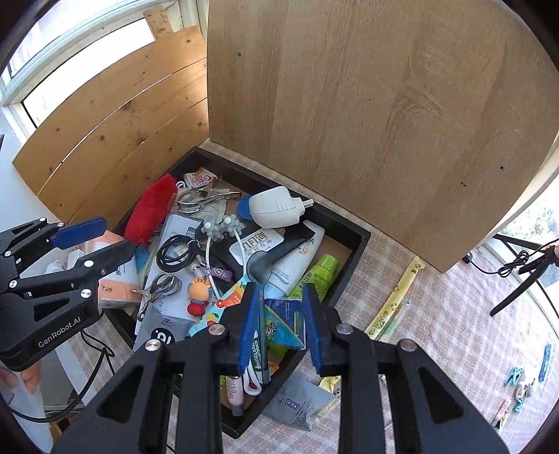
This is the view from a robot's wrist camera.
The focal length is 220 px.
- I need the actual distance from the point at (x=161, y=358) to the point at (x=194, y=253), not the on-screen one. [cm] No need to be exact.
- Best guess: 21 centimetres.
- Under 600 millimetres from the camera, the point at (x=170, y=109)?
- yes
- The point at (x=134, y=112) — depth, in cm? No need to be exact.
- About 28 centimetres from the camera.
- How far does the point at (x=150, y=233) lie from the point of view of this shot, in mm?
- Roughly 270 millimetres.
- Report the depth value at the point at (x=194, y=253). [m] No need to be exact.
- Looks like 0.26 metres.
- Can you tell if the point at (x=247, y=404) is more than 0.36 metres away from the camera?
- no
